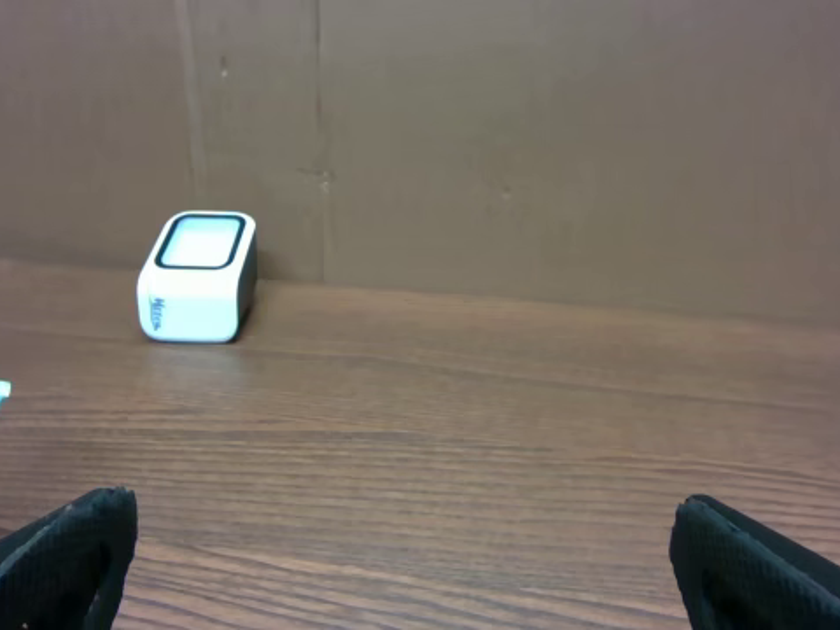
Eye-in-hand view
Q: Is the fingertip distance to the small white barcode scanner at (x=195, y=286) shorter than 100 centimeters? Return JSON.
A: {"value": true}
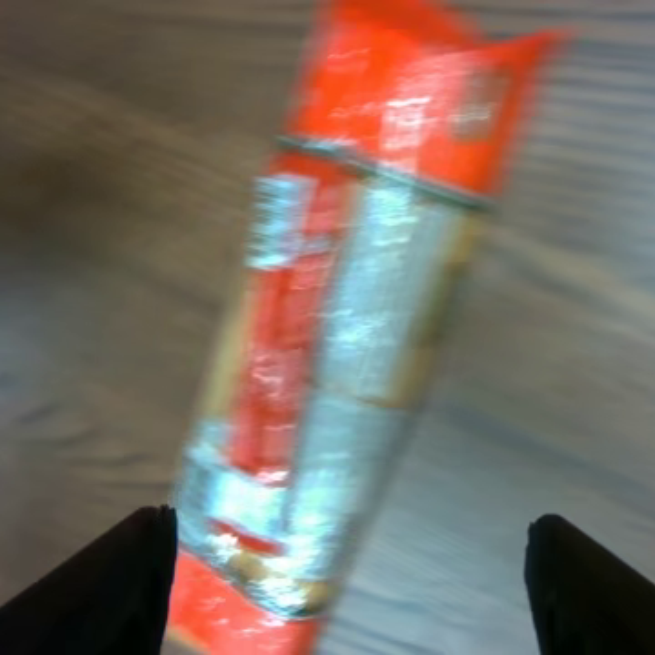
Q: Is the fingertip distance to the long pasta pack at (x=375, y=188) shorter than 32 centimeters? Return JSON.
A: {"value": true}
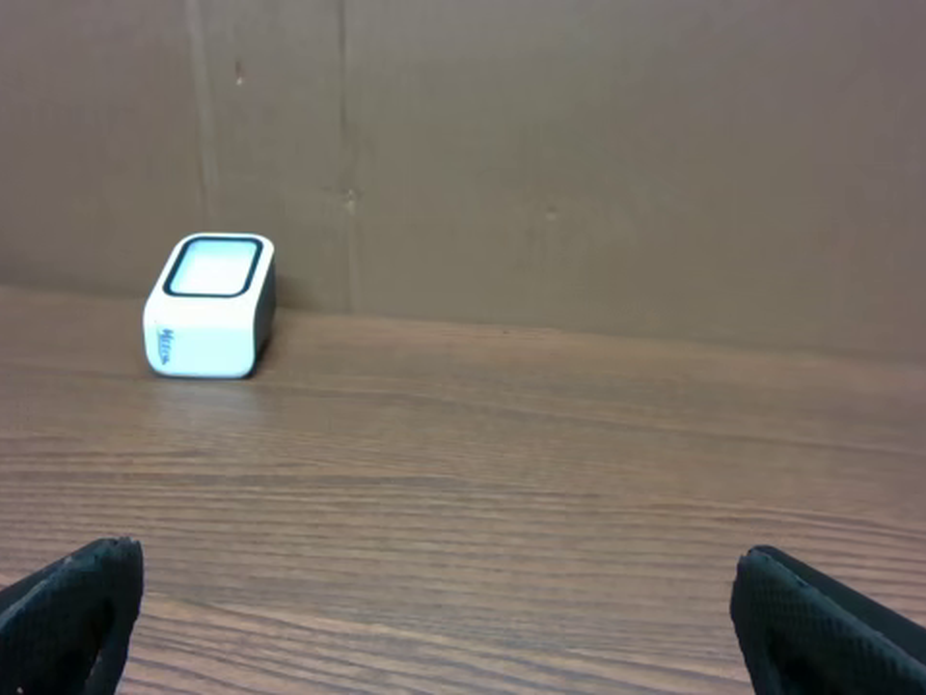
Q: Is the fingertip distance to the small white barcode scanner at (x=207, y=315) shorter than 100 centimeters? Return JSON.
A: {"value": true}
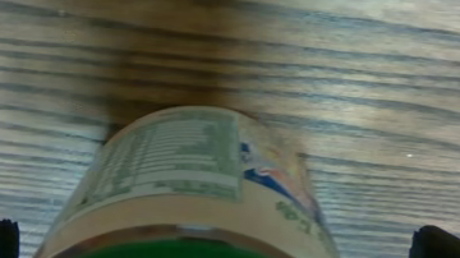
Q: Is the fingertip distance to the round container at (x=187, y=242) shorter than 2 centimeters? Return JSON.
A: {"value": false}
